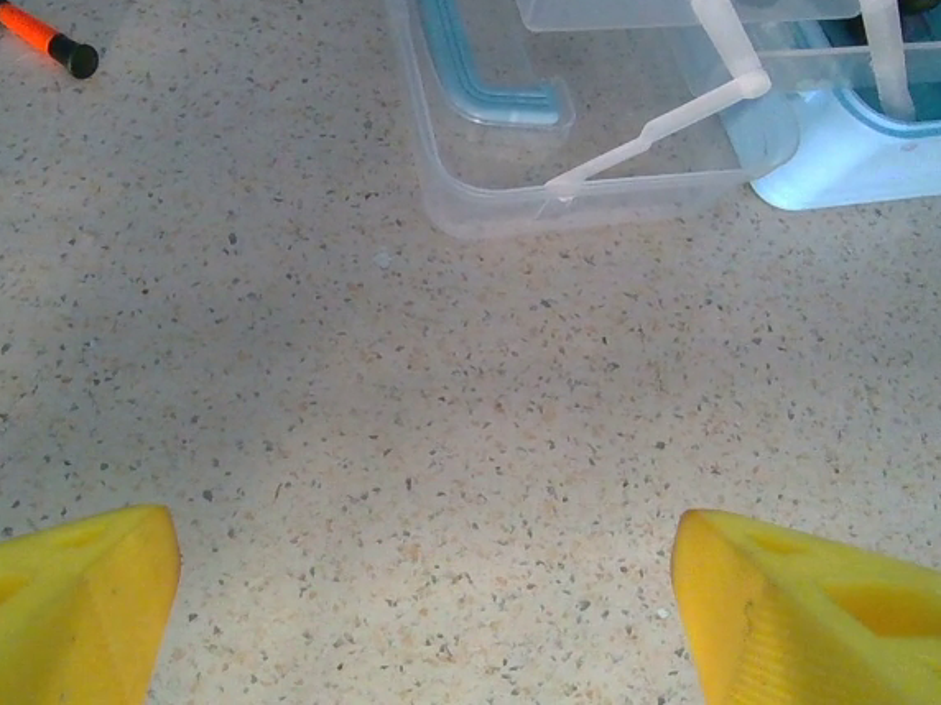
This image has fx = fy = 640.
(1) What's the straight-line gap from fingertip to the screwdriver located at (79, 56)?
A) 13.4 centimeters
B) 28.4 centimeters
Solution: B) 28.4 centimeters
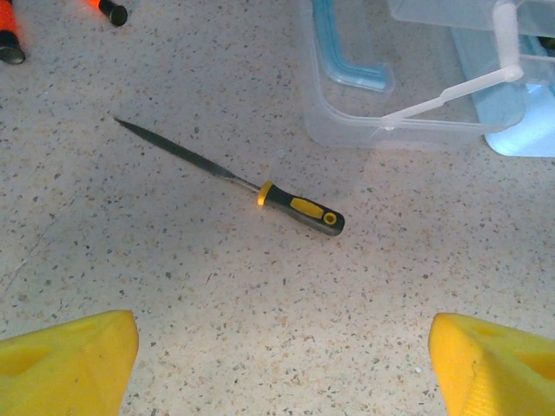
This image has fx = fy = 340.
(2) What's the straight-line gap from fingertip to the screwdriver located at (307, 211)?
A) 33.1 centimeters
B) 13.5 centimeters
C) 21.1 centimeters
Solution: B) 13.5 centimeters
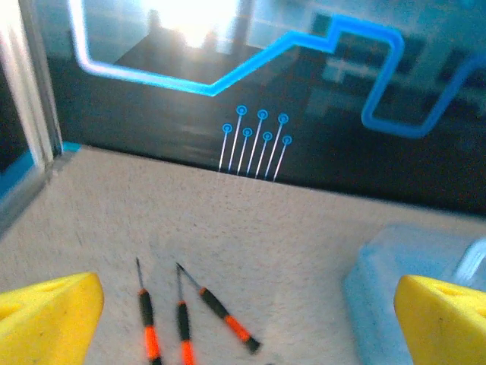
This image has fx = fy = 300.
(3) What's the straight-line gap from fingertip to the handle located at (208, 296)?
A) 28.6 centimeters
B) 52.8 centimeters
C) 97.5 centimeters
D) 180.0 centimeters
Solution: A) 28.6 centimeters
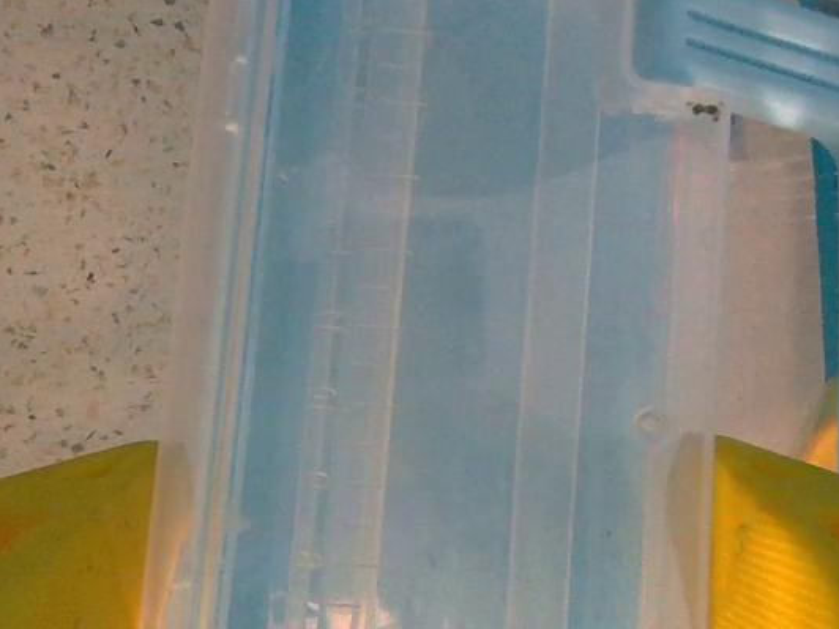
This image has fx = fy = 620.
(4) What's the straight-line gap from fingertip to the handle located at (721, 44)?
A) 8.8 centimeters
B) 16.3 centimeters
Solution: A) 8.8 centimeters
